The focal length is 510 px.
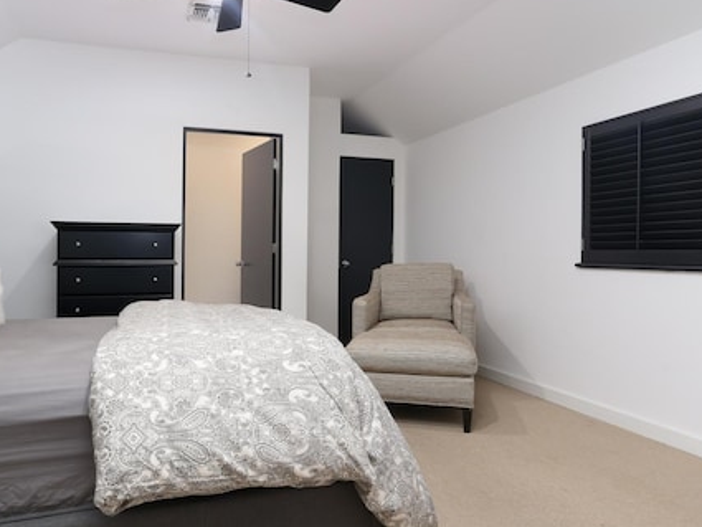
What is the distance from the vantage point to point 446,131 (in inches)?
194

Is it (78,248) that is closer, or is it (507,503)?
(507,503)

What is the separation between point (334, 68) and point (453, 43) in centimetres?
104

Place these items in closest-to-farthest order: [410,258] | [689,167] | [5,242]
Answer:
1. [689,167]
2. [5,242]
3. [410,258]

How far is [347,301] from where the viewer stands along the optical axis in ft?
17.2

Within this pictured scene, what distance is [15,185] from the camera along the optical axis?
3573mm

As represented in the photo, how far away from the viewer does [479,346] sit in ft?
14.7

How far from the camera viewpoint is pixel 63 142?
3.69 m

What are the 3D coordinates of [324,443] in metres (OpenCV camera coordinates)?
(-0.07, 0.48, 1.35)

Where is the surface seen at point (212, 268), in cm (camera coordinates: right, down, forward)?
(-154, 6, 552)

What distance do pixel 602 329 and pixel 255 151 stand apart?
10.6 ft

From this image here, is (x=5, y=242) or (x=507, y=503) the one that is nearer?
(x=507, y=503)

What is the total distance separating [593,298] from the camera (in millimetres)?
3422

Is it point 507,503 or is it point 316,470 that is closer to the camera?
point 316,470

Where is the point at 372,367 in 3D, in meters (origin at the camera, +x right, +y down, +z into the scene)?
(0.12, 0.62, 3.08)

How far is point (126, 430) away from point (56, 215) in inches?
122

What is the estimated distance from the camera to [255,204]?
15.9 ft

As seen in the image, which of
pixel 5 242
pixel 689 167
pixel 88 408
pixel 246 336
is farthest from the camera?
pixel 5 242

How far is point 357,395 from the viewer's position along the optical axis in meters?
1.50

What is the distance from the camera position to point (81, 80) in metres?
3.74

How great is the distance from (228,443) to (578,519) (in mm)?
1512

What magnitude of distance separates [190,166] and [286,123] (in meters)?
1.66

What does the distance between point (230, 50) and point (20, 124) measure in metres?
1.65
